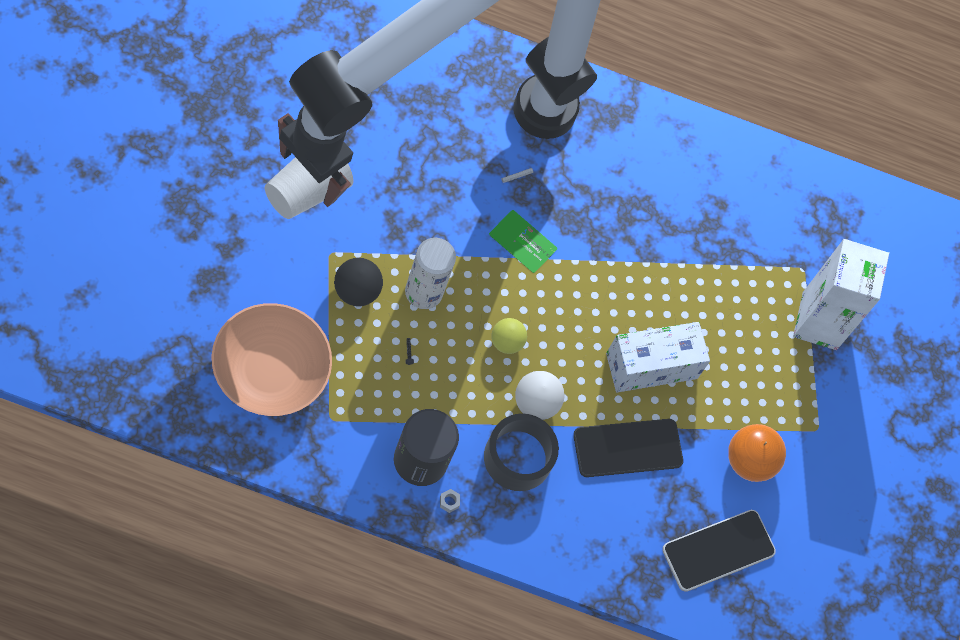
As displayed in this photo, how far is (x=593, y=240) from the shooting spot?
10.174 feet

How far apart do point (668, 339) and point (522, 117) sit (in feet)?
1.31

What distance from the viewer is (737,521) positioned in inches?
116.91

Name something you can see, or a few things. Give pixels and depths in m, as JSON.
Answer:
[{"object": "ball", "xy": [509, 336], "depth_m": 2.976}]

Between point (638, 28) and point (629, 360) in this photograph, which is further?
point (638, 28)

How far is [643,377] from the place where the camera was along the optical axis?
2.98 meters

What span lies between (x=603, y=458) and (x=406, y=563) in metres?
0.86

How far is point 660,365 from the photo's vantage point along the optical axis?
296.6 centimetres

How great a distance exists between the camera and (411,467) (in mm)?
2867

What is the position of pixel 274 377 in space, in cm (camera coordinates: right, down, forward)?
(-27.7, 7.8, 294.8)

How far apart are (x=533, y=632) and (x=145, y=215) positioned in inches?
44.78

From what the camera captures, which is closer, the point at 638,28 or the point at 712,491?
the point at 712,491

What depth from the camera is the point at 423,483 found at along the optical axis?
291.3cm

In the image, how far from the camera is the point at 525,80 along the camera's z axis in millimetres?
3143

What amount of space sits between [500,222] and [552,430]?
0.33m

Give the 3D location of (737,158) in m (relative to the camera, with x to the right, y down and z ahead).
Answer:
(0.375, -0.235, 3.185)

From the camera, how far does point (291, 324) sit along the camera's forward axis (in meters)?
2.96

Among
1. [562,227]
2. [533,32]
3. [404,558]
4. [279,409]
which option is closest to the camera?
[279,409]
